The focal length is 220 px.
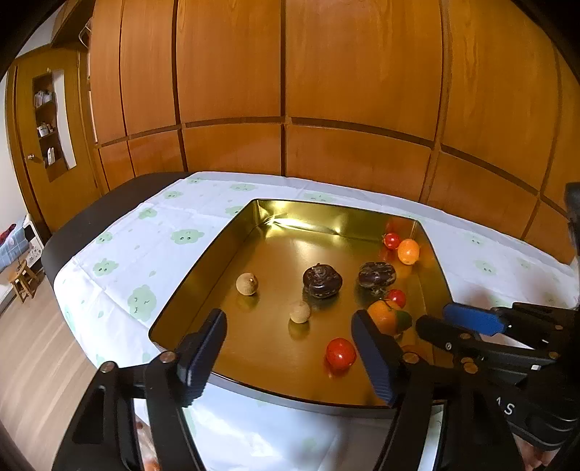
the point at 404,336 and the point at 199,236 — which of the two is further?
the point at 199,236

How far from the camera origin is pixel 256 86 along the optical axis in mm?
459

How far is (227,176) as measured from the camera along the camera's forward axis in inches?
23.33

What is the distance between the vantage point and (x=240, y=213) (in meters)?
0.321

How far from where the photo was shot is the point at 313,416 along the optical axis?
154mm

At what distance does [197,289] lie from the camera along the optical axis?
9.22 inches

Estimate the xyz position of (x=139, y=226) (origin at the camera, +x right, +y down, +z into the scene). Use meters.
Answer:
(-0.325, -0.057, 0.404)

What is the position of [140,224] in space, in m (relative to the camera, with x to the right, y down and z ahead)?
(-0.325, -0.063, 0.409)

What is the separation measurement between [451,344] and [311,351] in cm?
14.1

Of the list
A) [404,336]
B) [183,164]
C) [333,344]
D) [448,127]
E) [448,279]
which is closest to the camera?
[333,344]

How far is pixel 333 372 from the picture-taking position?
19.0 centimetres

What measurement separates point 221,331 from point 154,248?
1.051 feet

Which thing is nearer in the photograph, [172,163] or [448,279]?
[448,279]

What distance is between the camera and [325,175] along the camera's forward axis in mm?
557

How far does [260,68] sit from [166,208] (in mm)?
426

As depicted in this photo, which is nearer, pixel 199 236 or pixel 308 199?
pixel 199 236

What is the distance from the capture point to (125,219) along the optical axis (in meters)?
0.434

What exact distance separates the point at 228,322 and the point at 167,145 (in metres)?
0.745

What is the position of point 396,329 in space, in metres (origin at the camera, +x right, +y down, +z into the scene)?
(0.106, 0.076, 0.192)

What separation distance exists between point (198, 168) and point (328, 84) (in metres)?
0.506

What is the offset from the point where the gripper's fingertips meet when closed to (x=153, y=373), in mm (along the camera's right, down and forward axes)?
(-49, 9, -69)

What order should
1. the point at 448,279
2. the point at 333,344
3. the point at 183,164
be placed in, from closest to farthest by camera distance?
the point at 333,344 → the point at 448,279 → the point at 183,164

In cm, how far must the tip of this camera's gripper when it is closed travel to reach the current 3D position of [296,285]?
14.8

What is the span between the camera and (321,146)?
51.3 centimetres

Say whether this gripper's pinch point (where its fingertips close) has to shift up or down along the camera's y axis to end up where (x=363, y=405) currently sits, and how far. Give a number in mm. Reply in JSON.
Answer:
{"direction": "down", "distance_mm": 67}

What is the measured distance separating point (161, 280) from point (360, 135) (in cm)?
51.0

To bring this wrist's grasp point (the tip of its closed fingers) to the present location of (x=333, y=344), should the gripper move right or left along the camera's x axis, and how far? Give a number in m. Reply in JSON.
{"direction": "right", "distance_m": 0.042}
